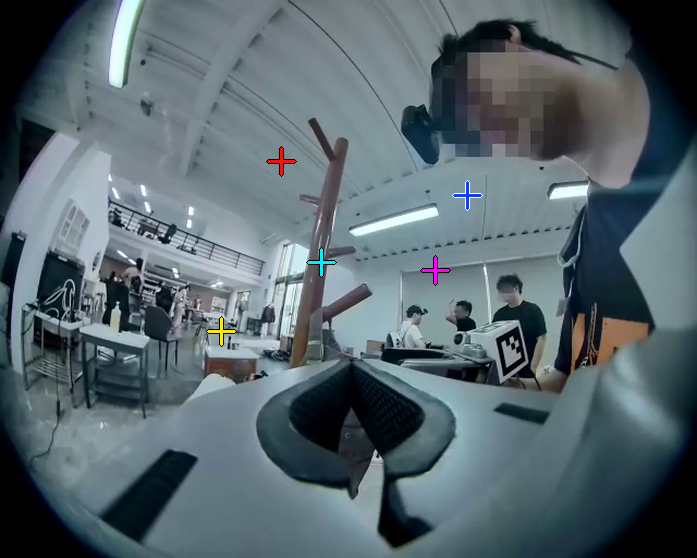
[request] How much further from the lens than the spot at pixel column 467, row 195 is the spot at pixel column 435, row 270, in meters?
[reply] approximately 1.45 m
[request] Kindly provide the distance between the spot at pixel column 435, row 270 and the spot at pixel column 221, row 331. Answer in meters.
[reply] approximately 4.92 m
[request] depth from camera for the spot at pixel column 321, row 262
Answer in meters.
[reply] approximately 0.25 m
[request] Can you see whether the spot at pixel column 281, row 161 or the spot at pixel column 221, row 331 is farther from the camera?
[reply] the spot at pixel column 221, row 331
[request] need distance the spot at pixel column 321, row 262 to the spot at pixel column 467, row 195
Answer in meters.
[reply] approximately 2.48 m
